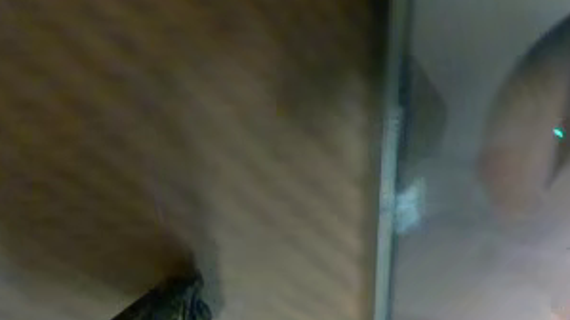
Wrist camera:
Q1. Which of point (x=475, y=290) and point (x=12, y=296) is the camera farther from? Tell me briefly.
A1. Point (x=475, y=290) is further.

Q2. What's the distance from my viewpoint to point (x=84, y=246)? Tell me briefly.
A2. Roughly 91 mm from the viewpoint.

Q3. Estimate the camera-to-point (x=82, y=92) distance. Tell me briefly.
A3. Maybe 77 mm.

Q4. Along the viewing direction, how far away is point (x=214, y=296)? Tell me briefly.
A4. About 107 mm.

